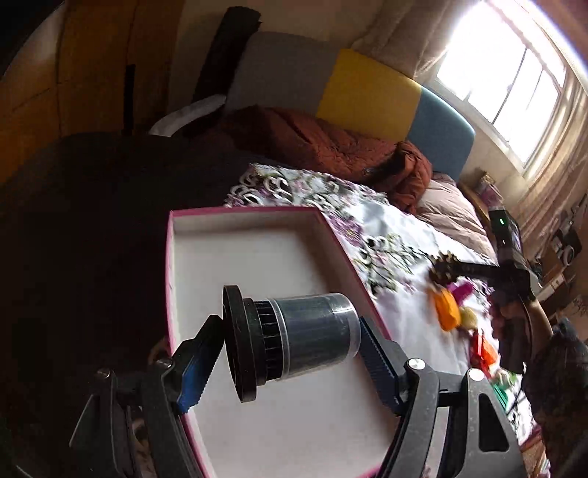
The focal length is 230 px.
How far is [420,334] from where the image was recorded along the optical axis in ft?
0.82

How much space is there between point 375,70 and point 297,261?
2.944ft

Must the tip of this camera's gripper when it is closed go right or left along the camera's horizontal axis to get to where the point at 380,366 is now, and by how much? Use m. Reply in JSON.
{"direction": "right", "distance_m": 0.036}

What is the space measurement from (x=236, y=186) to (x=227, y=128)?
0.47 m

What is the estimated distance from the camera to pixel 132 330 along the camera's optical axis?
0.16 meters

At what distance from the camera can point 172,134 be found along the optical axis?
49.9 centimetres

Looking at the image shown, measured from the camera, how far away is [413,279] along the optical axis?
31.1cm

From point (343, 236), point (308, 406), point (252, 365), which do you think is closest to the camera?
point (252, 365)

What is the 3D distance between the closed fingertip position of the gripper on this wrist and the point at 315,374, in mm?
94

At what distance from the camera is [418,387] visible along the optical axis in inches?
2.16

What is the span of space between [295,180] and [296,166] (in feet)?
0.73

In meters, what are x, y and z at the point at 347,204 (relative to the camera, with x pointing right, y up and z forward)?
(0.102, 0.090, 0.380)

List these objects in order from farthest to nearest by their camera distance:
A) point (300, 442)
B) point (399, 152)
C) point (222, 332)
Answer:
point (399, 152) > point (300, 442) > point (222, 332)

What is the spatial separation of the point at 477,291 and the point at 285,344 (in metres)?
0.52

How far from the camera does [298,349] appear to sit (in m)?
0.09

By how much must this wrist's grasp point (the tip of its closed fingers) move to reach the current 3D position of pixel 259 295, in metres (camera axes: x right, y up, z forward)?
(-0.029, -0.004, 0.093)

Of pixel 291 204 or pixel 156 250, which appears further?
pixel 291 204

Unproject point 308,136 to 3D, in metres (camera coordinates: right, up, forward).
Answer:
(0.059, 0.360, 0.609)

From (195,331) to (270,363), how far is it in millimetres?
122

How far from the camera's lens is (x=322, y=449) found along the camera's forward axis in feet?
0.46

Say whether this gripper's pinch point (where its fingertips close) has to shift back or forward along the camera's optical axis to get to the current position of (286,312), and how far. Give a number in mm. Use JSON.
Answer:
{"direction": "back", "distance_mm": 33}

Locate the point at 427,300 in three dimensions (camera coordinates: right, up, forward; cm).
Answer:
(21.1, -6.7, 29.5)

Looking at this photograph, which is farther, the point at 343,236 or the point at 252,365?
the point at 343,236

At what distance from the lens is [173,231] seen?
0.750 ft

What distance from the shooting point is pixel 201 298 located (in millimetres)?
202

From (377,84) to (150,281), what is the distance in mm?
983
